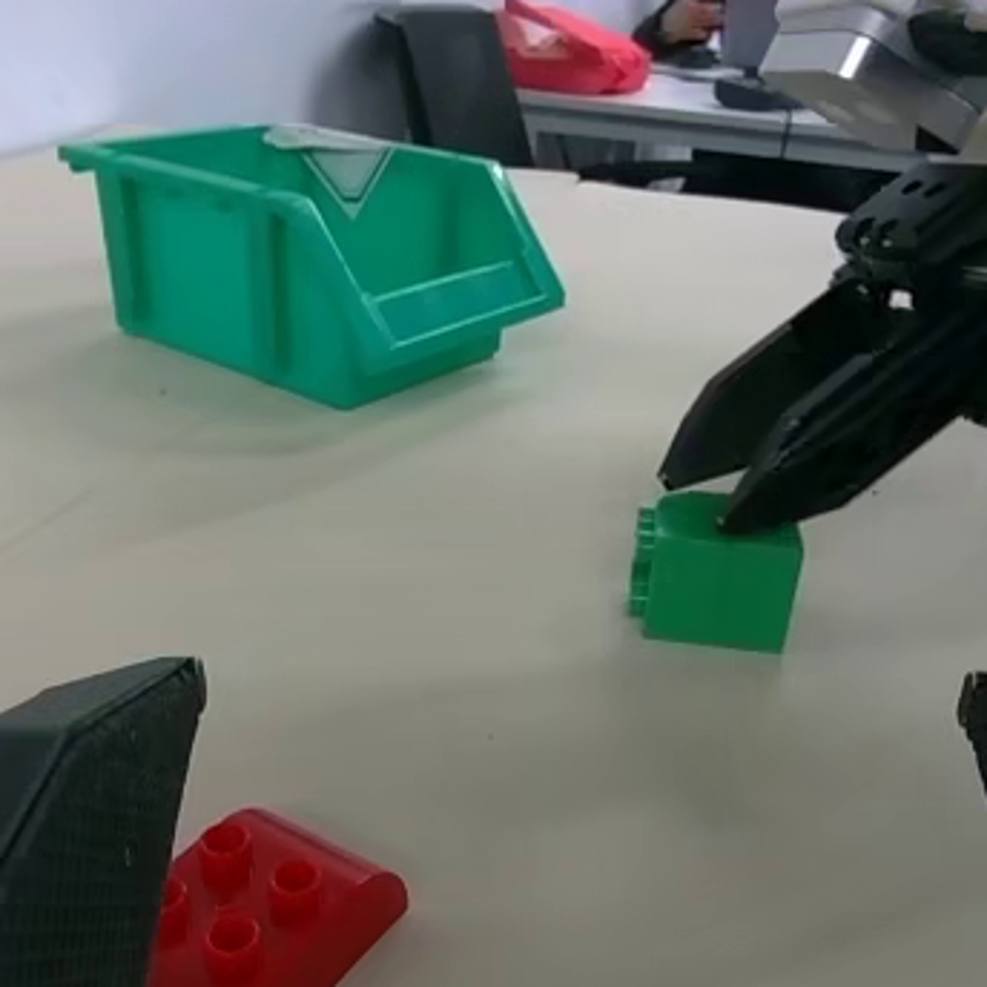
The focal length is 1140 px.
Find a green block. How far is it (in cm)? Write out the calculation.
Location: (712, 586)
Endpoints: (636, 560), (795, 580)
Size in the image = √((795 − 636)² + (580 − 560)²) = 160 px
Actual size ≈ 4.2 cm
Distance = focal length × actual size ÷ size in the image = 1140 × 4.2 ÷ 160 = 29.9 cm
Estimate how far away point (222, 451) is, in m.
0.408
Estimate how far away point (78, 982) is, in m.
0.072
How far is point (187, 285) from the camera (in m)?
0.460
